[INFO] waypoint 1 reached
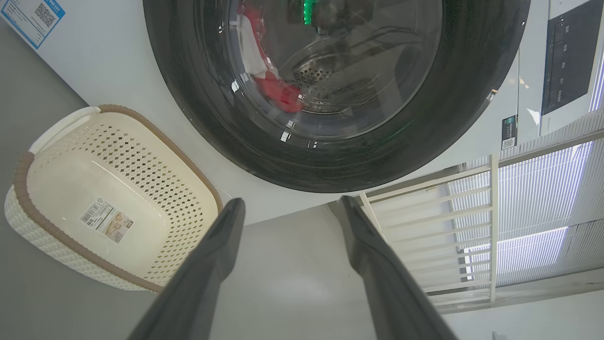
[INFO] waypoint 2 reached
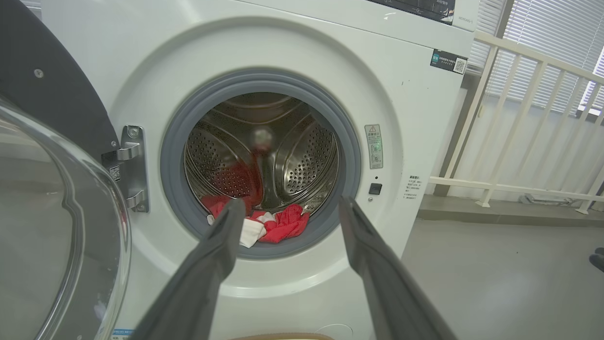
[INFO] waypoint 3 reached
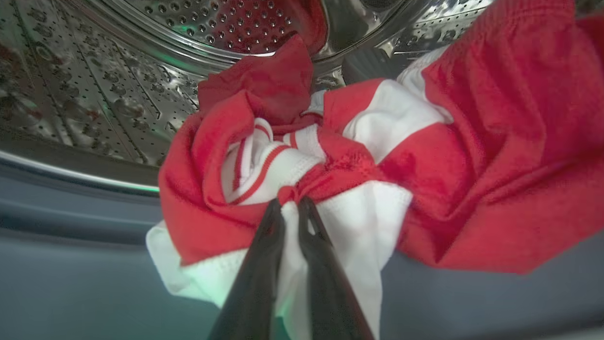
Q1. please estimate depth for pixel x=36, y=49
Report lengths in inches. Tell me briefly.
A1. The depth is 6.8 in.

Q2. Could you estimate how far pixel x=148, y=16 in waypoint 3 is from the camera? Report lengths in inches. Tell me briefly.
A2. Approximately 10.3 in.

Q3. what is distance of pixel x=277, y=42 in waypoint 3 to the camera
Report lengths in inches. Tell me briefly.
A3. 12.7 in from the camera.

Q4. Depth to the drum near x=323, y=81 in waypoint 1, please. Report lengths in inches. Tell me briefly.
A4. The camera is 15.9 in from the drum near x=323, y=81 in waypoint 1.

